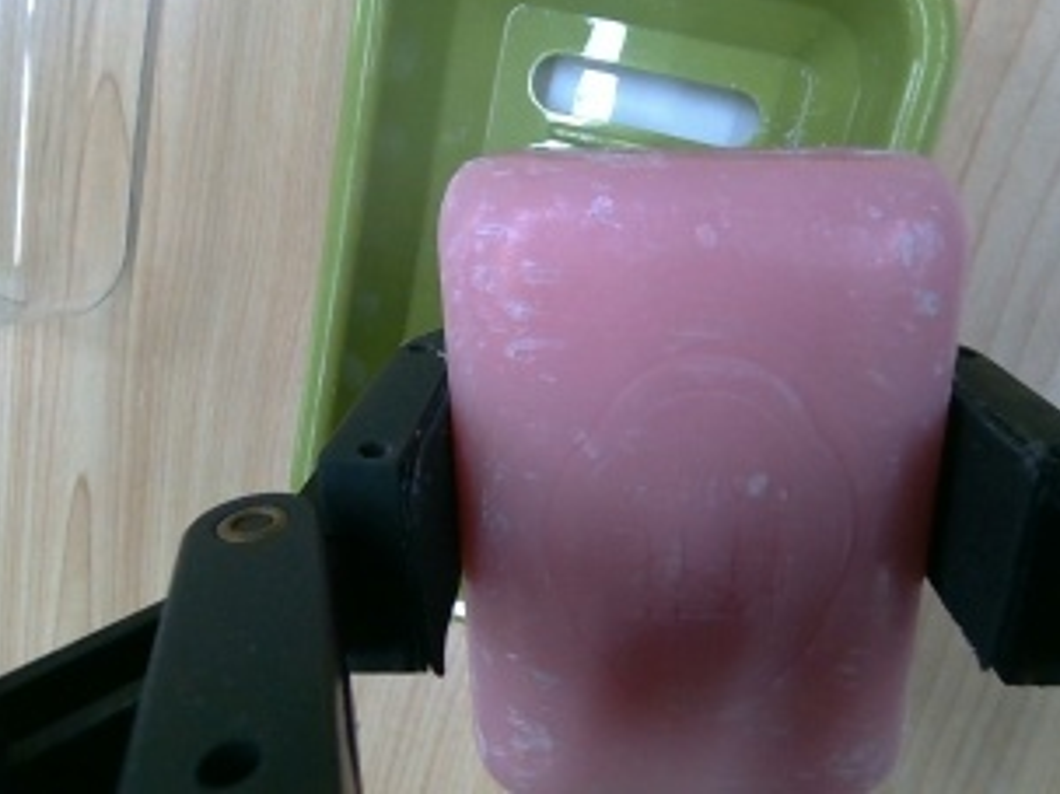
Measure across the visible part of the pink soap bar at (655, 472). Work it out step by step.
Real span ~ 5.0 cm
Opposite edges: (460, 472), (935, 472)
Span in pixels = 935 - 460 = 475 px
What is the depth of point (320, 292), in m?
0.13
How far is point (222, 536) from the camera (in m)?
0.07
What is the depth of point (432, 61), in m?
0.13
